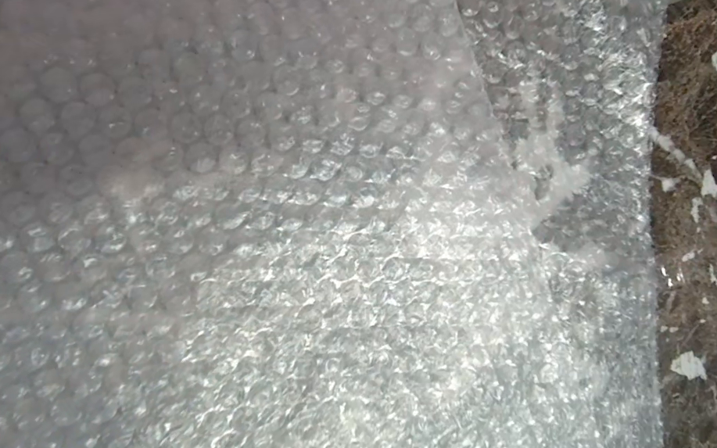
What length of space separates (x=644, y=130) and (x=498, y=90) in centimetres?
8.1

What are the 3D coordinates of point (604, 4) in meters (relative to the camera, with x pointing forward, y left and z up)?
(0.227, -0.110, 0.092)

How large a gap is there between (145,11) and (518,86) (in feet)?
0.48

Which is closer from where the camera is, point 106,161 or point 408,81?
point 106,161

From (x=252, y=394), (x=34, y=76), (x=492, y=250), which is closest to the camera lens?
(x=34, y=76)

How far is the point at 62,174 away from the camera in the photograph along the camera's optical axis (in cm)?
17.8

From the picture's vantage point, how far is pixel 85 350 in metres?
0.19

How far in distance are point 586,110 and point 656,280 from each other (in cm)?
9.0

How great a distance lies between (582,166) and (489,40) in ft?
0.23

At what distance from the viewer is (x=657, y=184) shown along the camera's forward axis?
24.8 centimetres

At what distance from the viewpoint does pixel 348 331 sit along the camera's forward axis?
212 mm

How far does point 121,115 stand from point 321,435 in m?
0.14

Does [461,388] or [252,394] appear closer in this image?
[252,394]

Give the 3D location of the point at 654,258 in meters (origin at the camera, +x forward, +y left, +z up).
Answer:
(0.252, -0.146, -0.016)

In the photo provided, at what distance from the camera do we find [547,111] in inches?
8.89

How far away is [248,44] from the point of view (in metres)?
0.19

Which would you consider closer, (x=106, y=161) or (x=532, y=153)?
(x=106, y=161)

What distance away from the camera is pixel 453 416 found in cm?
23.0

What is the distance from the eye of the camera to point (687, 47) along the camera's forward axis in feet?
0.80

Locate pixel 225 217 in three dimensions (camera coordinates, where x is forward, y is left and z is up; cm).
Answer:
(19.4, 4.8, 0.2)

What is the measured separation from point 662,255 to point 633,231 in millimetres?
23

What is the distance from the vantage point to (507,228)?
0.23 metres

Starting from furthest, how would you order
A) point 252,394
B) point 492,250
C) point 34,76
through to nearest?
point 492,250 → point 252,394 → point 34,76
